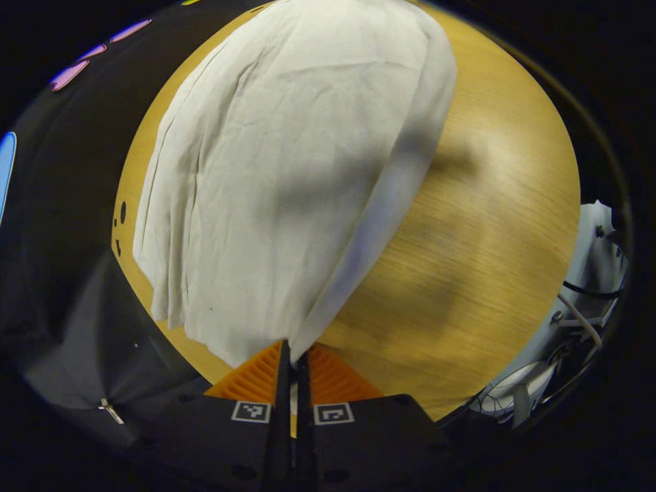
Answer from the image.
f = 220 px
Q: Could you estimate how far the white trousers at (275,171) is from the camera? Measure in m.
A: 0.142 m
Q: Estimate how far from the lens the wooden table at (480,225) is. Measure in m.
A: 0.094 m
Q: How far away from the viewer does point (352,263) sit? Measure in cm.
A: 11.7 cm
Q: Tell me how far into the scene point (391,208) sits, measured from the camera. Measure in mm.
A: 107 mm
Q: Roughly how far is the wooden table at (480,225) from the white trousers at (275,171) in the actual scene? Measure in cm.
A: 13.4 cm
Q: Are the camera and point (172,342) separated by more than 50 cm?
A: no
